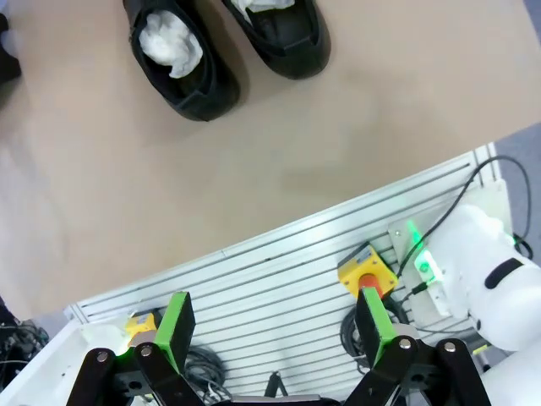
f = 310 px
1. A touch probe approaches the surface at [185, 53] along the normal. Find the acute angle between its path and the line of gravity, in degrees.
26
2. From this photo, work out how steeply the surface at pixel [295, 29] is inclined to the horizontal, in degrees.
17
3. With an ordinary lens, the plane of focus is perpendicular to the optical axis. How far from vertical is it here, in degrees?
71
